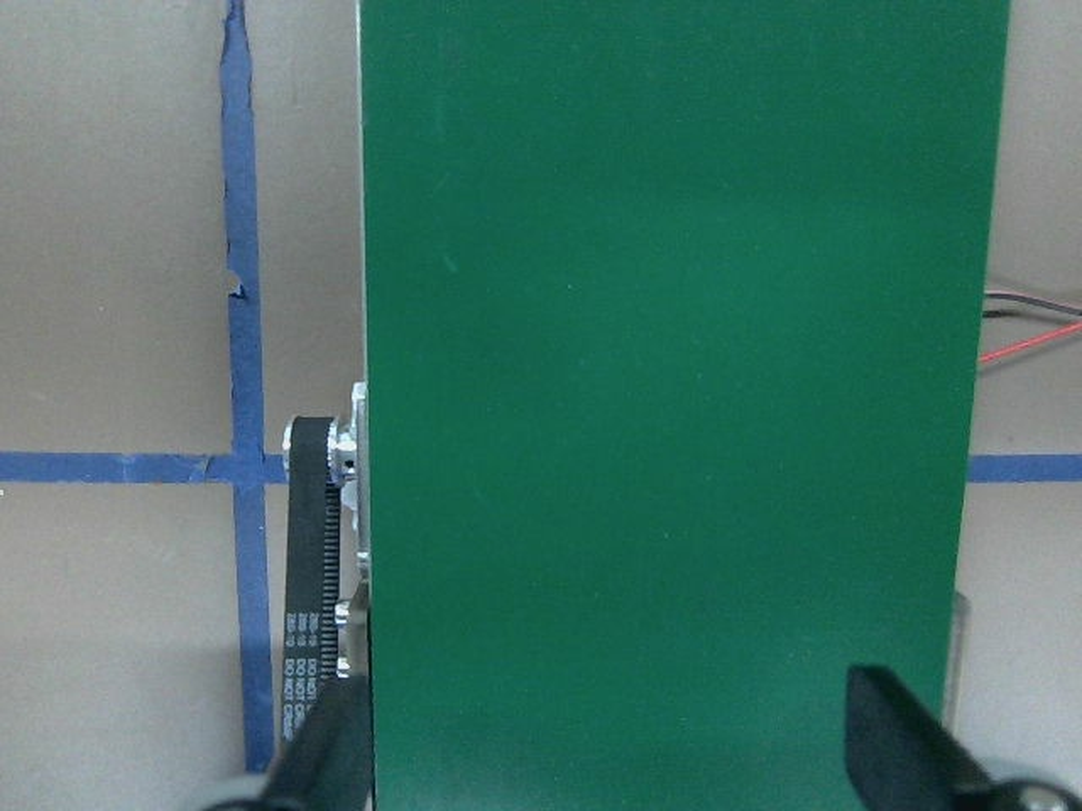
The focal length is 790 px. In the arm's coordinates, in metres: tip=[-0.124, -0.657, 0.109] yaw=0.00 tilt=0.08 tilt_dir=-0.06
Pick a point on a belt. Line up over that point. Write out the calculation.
Belt: at (677, 338)
Where the gripper would land: (578, 616)
Error right in the picture ~ 0.025 m
Error up in the picture ~ 0.069 m
Picture right, in the arm's axes = (cos(yaw), sin(yaw)) = (cos(0.00), sin(0.00)) = (1.000, 0.000)
Picture up, in the arm's axes = (-sin(yaw), cos(yaw)) = (0.000, 1.000)
Move = error right * picture right + error up * picture up = 0.025 * (1.000, 0.000) + 0.069 * (0.000, 1.000) = (0.025, 0.069) m
Goal = tip + move = (-0.124, -0.657) + (0.025, 0.069) = (-0.099, -0.588) m
Length of the move = sqrt(0.025**2 + 0.069**2) = 0.073 m
Already lined up (within 0.02 m)? 0.073 >= 0.02, so no
